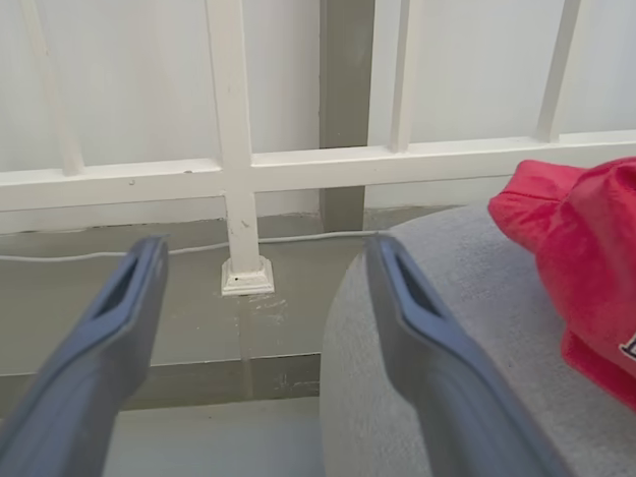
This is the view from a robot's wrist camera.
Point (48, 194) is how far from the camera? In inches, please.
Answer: Close to 22.6 in.
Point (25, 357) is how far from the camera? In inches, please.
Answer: Close to 22.5 in.
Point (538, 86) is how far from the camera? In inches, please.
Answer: Close to 34.6 in.
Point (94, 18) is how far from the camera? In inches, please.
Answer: Close to 27.7 in.
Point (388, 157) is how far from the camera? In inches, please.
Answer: Close to 24.7 in.
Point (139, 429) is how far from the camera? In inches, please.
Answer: Close to 22.9 in.
